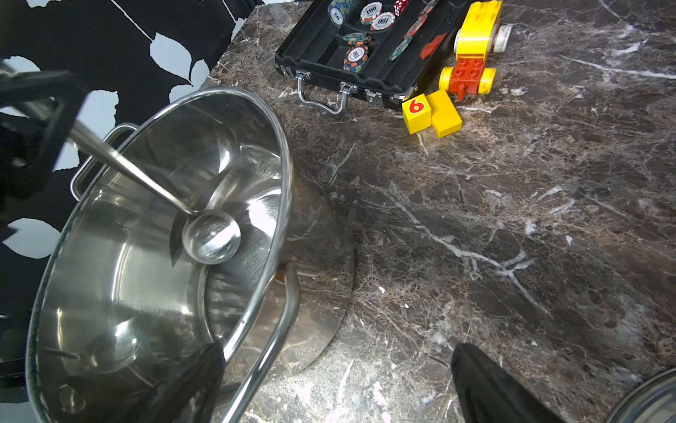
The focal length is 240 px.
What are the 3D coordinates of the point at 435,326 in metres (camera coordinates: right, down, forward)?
(0.102, 0.102, 0.238)

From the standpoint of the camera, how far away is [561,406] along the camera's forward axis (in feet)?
0.621

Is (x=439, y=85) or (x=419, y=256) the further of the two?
(x=439, y=85)

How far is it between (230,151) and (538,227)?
0.335 metres

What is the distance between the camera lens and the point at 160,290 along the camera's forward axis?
0.290 m

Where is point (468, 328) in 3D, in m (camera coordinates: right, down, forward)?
(0.129, 0.100, 0.228)

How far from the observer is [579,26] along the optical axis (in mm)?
291

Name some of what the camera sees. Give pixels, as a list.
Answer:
- spoon (146, 179)

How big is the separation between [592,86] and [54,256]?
576 mm

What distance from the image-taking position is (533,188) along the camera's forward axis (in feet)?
0.816

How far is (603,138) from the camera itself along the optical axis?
0.241 m

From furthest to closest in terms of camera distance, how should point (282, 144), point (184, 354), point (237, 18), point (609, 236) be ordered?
point (237, 18)
point (184, 354)
point (609, 236)
point (282, 144)

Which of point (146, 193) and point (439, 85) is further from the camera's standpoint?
point (439, 85)

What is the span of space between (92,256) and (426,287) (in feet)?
1.159

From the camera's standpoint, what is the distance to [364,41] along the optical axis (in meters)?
0.381

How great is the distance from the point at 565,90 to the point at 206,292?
50.0 cm

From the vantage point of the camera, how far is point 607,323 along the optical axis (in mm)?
196

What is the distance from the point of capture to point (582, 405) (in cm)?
18.5
